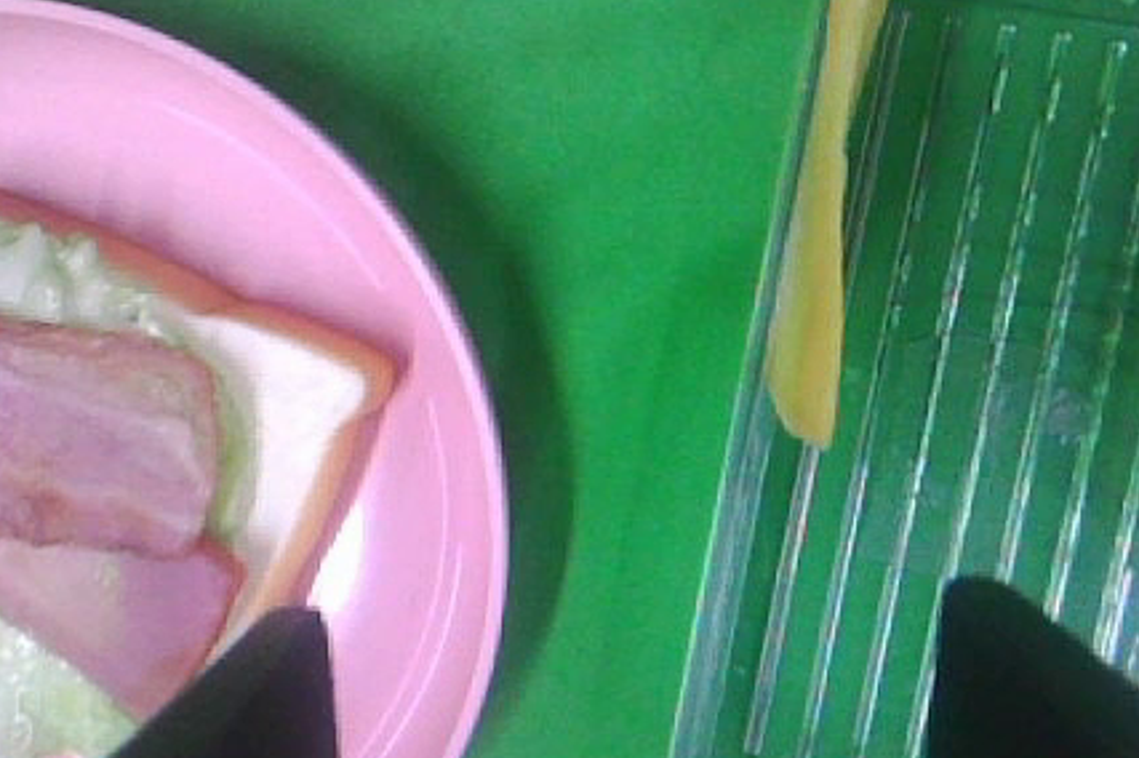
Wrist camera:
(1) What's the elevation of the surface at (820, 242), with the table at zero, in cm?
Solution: 8.5
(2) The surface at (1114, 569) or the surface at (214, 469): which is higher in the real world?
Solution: surface at (214, 469)
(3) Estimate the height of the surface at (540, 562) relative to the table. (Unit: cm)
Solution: 0.0
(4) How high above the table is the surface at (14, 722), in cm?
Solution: 2.6
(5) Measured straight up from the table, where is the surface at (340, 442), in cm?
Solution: 1.9
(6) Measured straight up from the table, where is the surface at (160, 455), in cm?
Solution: 3.1
